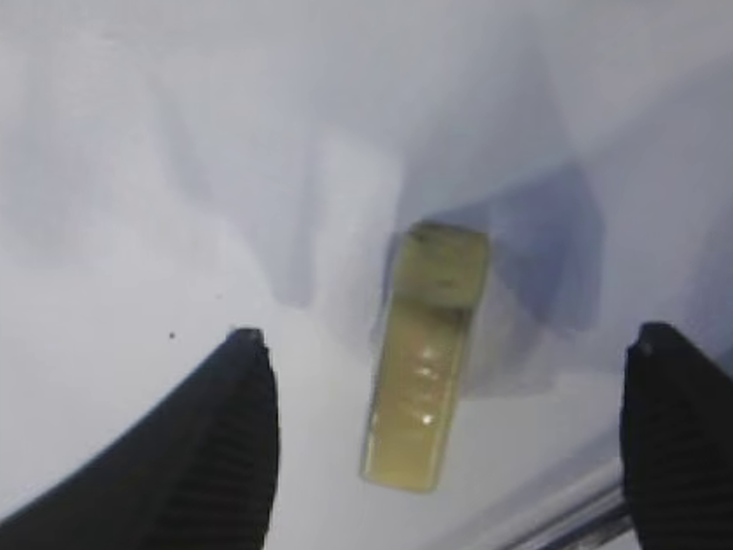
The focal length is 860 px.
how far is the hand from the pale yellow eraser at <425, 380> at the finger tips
6 mm in a straight line.
